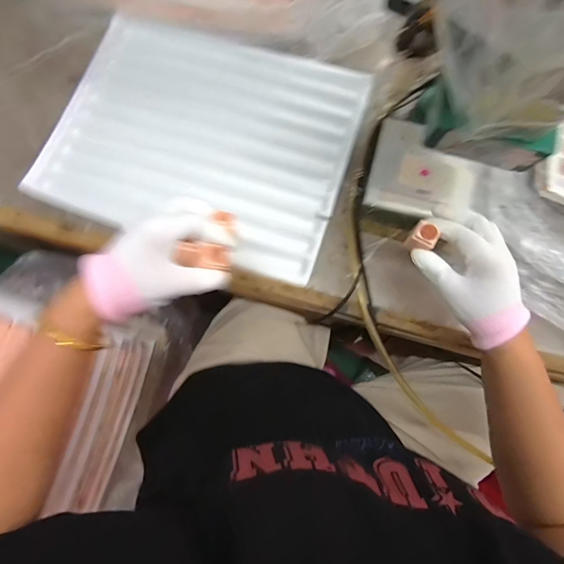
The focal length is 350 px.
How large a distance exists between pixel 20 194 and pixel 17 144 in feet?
0.30

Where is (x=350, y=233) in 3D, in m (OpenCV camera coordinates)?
(0.084, -0.061, 0.442)

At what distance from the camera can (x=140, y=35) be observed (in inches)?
18.46

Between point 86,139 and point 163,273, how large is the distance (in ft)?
1.04

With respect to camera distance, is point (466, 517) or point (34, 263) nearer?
point (466, 517)

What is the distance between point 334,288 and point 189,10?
1.387ft

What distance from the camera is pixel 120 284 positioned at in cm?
26.6

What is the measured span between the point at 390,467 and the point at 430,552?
0.202 feet

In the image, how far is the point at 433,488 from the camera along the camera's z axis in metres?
0.27

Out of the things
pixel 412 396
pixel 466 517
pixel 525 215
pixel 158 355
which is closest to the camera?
pixel 466 517

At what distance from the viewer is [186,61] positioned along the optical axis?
0.48 metres

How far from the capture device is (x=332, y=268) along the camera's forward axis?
0.46 meters

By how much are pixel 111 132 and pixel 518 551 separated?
1.958 feet

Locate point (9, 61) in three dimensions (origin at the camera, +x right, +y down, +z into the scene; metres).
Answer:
(-0.412, -0.333, 0.493)

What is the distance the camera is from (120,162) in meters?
0.47

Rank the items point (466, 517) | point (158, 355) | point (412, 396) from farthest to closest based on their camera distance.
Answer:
point (158, 355) → point (412, 396) → point (466, 517)

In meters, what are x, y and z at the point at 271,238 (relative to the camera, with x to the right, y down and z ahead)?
(-0.015, -0.057, 0.456)

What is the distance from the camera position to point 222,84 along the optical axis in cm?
49.0

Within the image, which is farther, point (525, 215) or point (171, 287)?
point (525, 215)

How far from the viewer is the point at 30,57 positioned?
50.0cm

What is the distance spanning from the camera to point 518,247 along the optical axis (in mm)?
463

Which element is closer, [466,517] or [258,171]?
[466,517]

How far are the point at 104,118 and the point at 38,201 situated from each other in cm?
14.7
